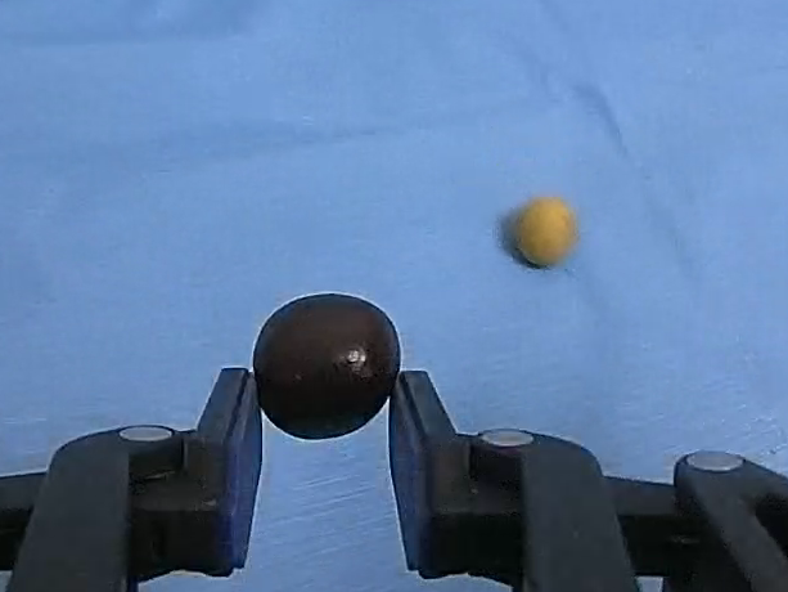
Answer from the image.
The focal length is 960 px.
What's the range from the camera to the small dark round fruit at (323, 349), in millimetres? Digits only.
148
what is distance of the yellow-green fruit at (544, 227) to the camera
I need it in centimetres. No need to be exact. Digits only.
38
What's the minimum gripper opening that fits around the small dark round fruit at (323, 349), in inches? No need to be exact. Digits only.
1
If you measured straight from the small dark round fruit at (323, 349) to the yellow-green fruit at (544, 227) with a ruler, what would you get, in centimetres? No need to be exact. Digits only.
25
